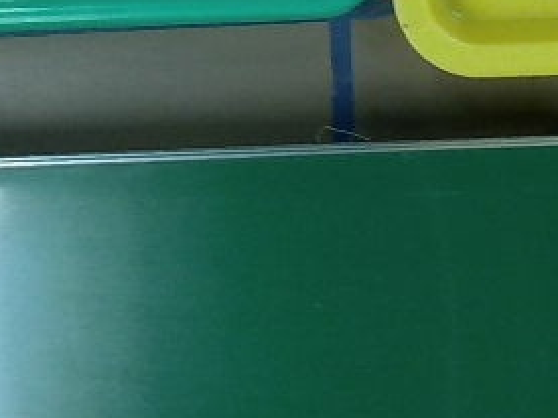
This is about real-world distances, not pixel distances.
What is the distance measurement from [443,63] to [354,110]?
2.11 inches

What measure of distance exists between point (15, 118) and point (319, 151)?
6.13 inches

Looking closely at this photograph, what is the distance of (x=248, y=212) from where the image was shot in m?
0.38

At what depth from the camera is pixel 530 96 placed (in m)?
0.43

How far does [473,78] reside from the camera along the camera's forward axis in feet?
1.40

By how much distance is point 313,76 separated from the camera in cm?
43.1

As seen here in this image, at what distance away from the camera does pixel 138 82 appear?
43.6 cm

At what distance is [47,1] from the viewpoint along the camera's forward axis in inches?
16.22

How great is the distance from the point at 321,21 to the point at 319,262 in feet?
0.38

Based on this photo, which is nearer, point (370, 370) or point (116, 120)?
point (370, 370)

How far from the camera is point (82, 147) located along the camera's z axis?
1.457ft

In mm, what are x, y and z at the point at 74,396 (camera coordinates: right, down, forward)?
(-83, 77, 396)

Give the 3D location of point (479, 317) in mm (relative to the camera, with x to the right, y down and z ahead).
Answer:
(82, 44, 380)

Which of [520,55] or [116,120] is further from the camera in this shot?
[116,120]

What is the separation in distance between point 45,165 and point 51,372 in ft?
0.28

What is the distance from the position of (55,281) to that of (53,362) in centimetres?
3.4

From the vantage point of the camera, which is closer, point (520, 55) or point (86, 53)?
point (520, 55)

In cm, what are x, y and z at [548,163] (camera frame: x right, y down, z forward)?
(10.6, -1.8, 36.5)

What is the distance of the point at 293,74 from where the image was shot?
16.96 inches

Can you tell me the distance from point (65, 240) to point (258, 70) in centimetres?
11.7

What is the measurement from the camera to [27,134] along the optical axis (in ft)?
1.46
